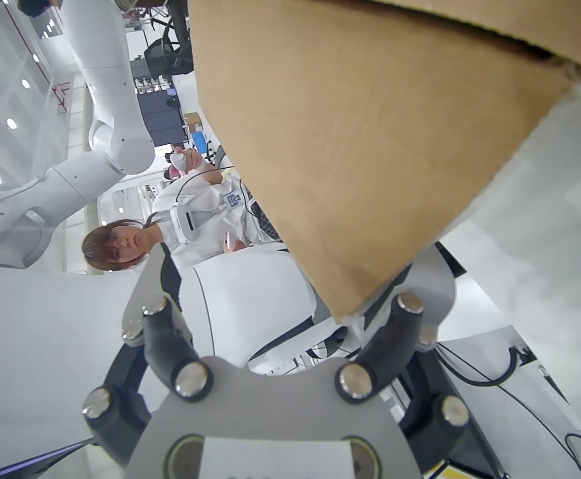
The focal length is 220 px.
Quick check: how far is the surface at (x=131, y=245) from the surface at (x=159, y=222)? -> ~164 millimeters.
For this image, determine the depth of the surface at (x=283, y=130). -> ~116 millimeters.
Okay, the surface at (x=219, y=170) versus the surface at (x=310, y=138): which one's closer to the camera? -> The surface at (x=310, y=138).
The surface at (x=64, y=388) nearer to the lens than the surface at (x=181, y=437)? -> No.
400 millimeters: is the surface at (x=131, y=245) farther than that from the camera? -> Yes.
What depth does the camera see the surface at (x=159, y=222) at? -> ~921 millimeters.
Using depth, how far is the surface at (x=181, y=437) from the surface at (x=283, y=130)? -> ~125 millimeters.
